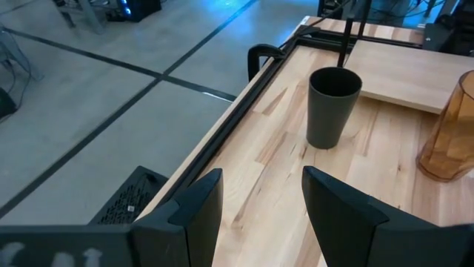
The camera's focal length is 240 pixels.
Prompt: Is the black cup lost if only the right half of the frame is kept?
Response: No

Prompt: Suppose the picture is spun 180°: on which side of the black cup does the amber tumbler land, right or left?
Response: Left

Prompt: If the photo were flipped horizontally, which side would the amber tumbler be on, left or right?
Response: Left

